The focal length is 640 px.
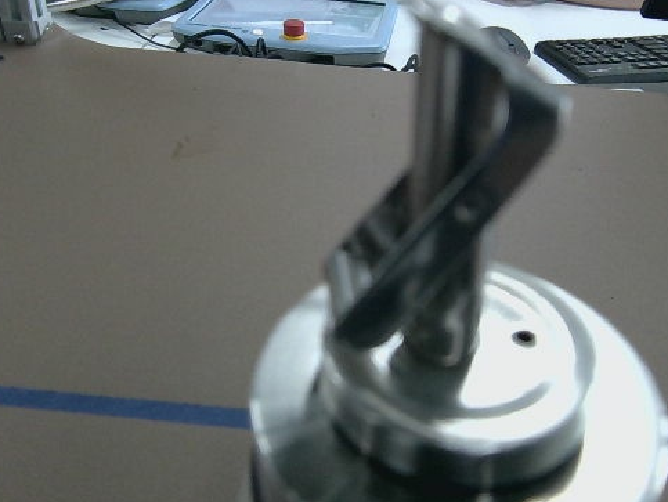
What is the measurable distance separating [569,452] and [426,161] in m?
0.078

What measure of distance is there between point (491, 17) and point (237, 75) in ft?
2.175

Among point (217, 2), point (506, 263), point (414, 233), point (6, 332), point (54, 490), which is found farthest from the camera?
point (217, 2)

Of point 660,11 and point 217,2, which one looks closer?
point 660,11

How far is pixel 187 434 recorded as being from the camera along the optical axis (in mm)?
273

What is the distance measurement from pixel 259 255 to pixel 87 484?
153 millimetres

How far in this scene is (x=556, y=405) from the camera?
151mm

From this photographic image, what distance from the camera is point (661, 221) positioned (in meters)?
0.413

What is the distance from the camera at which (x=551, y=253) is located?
1.251ft

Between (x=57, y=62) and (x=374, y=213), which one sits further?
(x=57, y=62)

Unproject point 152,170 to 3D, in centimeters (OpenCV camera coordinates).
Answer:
(-12.2, -5.4, 43.4)

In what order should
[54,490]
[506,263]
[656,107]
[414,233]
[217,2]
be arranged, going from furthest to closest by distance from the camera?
[217,2], [656,107], [506,263], [54,490], [414,233]

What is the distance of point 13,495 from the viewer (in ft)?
0.816

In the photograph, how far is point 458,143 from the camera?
0.443 feet

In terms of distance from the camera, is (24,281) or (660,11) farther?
(660,11)

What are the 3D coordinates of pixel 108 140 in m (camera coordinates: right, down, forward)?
(-0.162, -0.080, 0.463)

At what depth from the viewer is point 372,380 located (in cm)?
15.5

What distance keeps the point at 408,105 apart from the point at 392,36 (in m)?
0.465

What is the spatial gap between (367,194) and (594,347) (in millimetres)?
262

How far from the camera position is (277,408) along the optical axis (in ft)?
0.559

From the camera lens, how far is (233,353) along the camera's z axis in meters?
0.309

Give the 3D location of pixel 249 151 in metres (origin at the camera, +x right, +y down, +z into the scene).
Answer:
(-0.061, -0.072, 0.460)

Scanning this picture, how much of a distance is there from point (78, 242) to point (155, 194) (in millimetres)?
61
